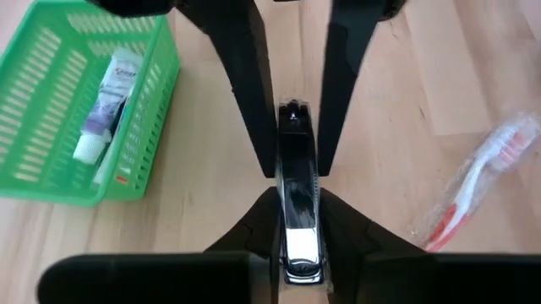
[request] Between the wrapped red toothbrush near (478, 190) and the clipper near (303, 241), which is further from where the shot was taken?
[reply] The wrapped red toothbrush.
[request] If I drew a straight line from the clipper near (303, 241) to the tube near (106, 101), how long would it be? Report lengths in mm.
[reply] 196 mm.
[request] depth from camera for the tube near (106, 101)
Report lengths in mm.
[reply] 206 mm.
[request] How far does the camera sit from point (144, 58)? Report lengths in mm.
[reply] 183 mm.
[request] Which is closer to the camera if you compare point (94, 28) and point (503, 196)?
[reply] Point (503, 196).
